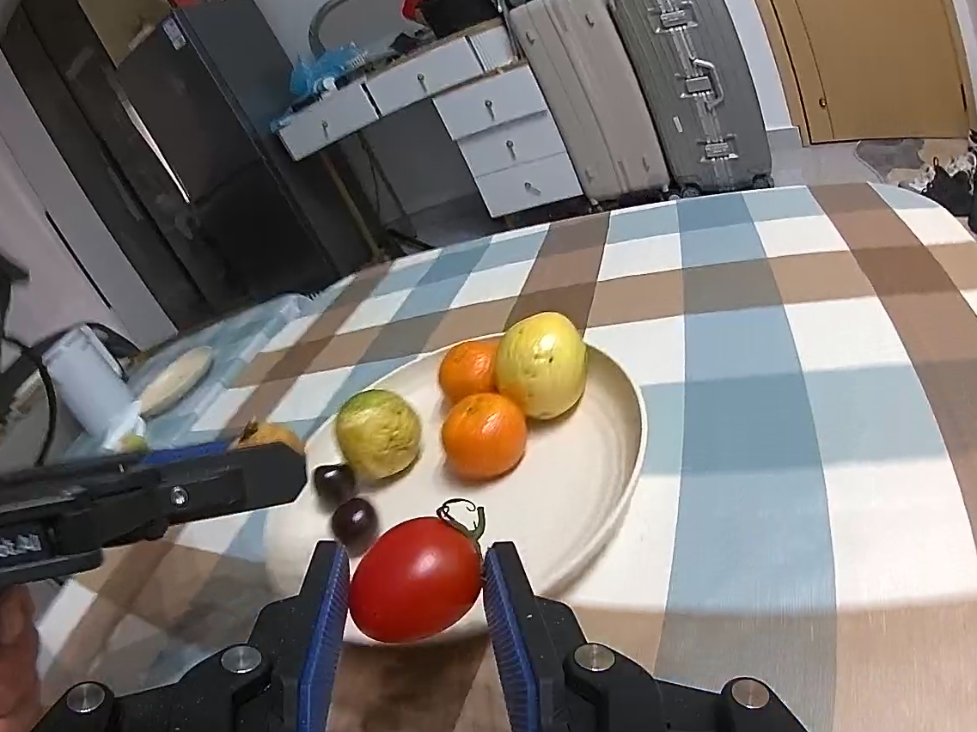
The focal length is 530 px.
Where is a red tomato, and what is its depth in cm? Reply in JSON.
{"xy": [414, 591], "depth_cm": 11.6}
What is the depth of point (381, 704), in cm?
19.0
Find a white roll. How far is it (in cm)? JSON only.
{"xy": [94, 387], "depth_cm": 100.9}
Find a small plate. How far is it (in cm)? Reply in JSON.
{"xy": [174, 379], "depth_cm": 96.2}
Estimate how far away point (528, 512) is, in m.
0.228
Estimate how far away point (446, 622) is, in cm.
12.0
